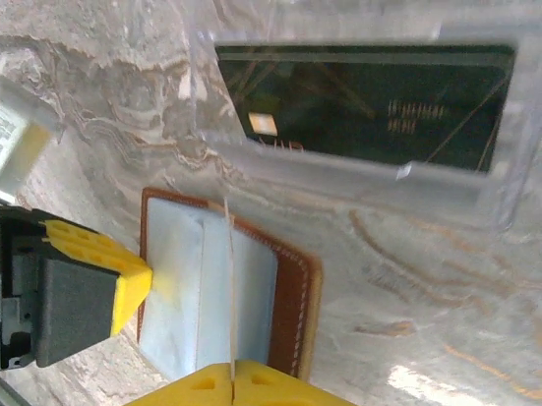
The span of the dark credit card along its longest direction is 8.4 centimetres.
